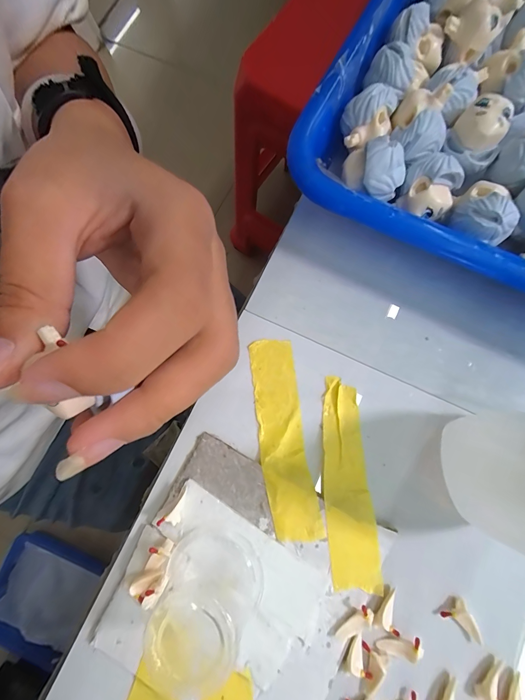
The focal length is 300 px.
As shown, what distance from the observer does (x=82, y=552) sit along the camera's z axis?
2.677ft

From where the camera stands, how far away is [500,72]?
0.14 meters

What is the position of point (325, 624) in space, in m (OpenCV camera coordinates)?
(0.025, 0.107, 0.119)

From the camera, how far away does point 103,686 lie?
120 millimetres

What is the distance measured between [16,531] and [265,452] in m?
1.11

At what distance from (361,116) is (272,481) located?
0.520 ft

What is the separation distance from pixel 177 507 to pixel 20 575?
102.7cm

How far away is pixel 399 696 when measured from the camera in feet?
0.38

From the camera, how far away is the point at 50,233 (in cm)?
9.0

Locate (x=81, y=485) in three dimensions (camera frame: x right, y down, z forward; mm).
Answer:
(-161, 120, 271)

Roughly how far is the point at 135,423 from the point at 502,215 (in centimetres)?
14.8

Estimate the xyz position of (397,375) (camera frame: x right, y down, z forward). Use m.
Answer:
(0.062, 0.012, 0.140)

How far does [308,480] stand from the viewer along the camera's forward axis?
0.13 m

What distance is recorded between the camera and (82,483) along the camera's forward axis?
0.27 metres

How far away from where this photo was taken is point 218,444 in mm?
134

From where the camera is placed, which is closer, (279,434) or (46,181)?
(46,181)

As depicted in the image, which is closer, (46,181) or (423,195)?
(46,181)

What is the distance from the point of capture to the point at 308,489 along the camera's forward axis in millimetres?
127

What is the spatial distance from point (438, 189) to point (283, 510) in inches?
5.75

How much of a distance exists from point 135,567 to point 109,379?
0.327ft
